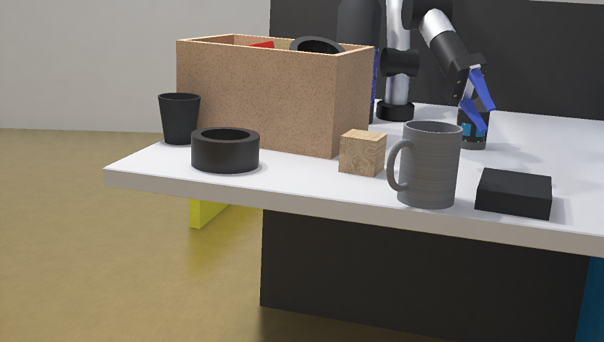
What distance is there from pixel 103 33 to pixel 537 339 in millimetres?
2898

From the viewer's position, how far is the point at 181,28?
12.190 ft

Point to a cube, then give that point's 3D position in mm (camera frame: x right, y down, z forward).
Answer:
[362,152], at (91, -27, 988)

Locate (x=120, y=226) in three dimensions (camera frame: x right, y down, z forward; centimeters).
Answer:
(-68.0, 20.6, 244.1)

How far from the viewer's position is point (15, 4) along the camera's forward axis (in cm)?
360.3

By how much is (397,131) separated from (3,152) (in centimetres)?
263.1

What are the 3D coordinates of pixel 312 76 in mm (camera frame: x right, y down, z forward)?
(17, -152, 1054)

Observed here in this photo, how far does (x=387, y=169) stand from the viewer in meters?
0.84

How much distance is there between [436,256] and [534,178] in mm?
828

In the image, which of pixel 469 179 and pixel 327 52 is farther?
pixel 327 52

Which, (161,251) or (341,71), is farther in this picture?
(161,251)

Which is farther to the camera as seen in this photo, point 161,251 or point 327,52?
point 161,251

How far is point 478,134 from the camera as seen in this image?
1.18 meters

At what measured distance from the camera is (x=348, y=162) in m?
1.00

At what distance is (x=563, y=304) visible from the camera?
65.62 inches

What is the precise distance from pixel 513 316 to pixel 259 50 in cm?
106.1

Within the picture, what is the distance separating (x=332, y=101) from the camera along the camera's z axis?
1.05 metres

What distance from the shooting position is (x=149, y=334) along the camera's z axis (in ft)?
5.67
